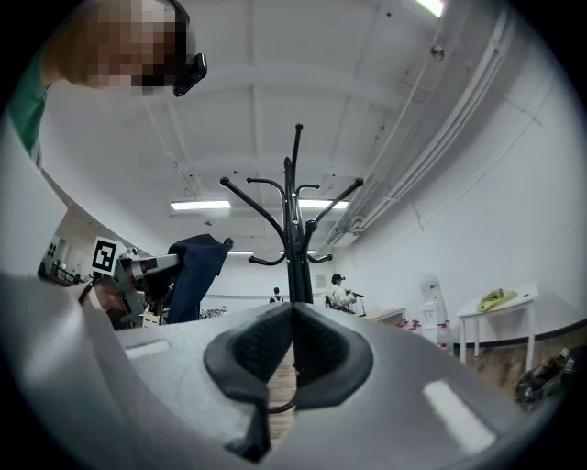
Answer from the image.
Weighing the point at column 284, row 139 against the point at column 346, row 162 for camera distance, the nearer is the point at column 284, row 139.
The Euclidean distance from the point at column 357, row 111 to the point at column 422, row 219 measures two hundred thirty-three centimetres.
The straight-line distance between the point at column 326, row 172 and the point at column 346, row 162 is fifty centimetres.
The depth of the point at column 357, row 111 is one hundred eighty-three centimetres.
